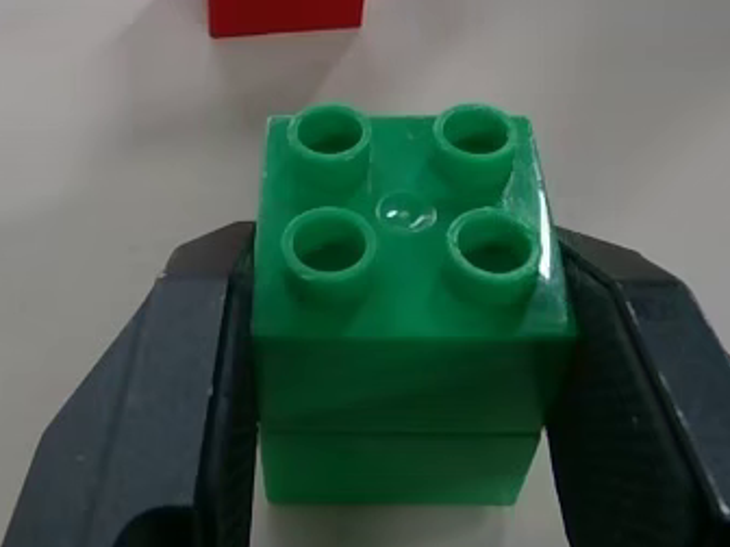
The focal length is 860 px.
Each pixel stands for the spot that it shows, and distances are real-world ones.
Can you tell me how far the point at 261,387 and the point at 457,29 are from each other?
120mm

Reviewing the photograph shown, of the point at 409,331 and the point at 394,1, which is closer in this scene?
the point at 409,331

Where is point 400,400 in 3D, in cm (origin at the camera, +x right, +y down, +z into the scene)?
(0.3, 1.3, 8.7)

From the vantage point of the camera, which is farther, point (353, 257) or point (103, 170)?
point (103, 170)

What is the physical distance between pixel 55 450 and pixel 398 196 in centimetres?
4.2

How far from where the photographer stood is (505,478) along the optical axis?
0.102 metres

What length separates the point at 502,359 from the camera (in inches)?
3.16

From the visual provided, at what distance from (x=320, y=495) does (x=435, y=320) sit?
0.036 meters

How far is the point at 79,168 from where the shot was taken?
15.1 centimetres

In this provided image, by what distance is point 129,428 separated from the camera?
0.062 meters

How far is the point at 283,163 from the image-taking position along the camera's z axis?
0.089 meters

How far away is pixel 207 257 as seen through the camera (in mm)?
82

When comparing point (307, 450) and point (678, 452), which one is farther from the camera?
point (307, 450)

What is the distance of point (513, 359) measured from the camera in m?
0.080

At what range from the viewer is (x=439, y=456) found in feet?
0.326

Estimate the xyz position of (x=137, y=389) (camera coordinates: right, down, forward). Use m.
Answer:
(-0.017, 0.009, 0.065)

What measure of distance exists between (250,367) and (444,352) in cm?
1.8

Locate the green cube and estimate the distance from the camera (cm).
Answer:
(409,294), 8.0 cm
